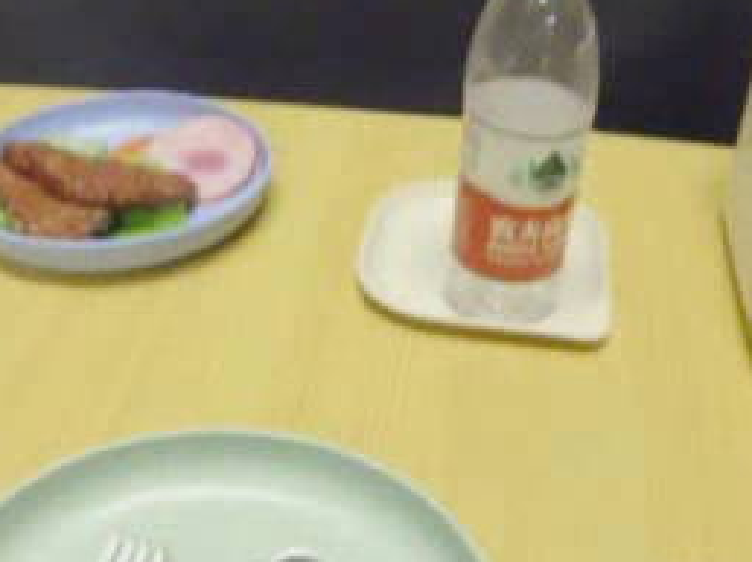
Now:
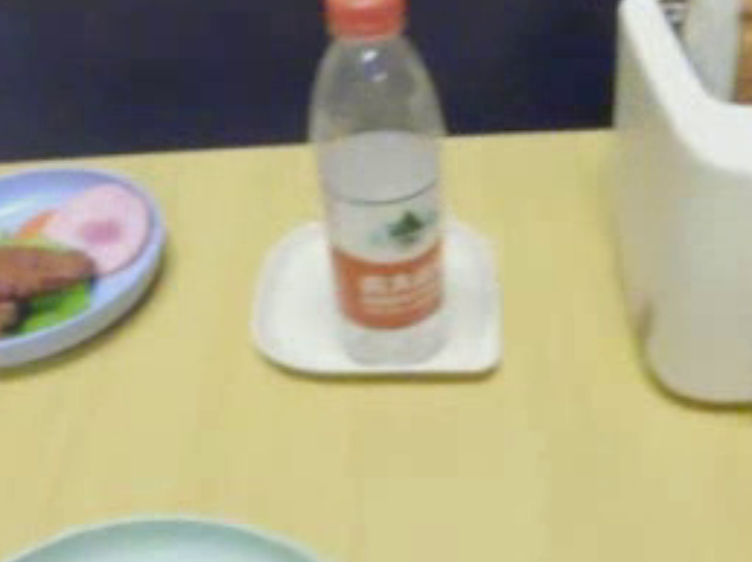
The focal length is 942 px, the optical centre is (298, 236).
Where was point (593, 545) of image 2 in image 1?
[688, 525]
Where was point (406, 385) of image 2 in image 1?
[510, 344]
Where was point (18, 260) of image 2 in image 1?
[117, 173]
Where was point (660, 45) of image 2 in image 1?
out of view
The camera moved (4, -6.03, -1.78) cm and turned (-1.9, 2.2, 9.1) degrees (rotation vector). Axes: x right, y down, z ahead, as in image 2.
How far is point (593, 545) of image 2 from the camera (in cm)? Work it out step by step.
In image 1: (688, 525)
Lens distortion: too large to triangulate
Depth ≈ 38.9 cm
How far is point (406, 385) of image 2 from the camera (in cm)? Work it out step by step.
In image 1: (510, 344)
Lens distortion: too large to triangulate
Depth ≈ 50.0 cm
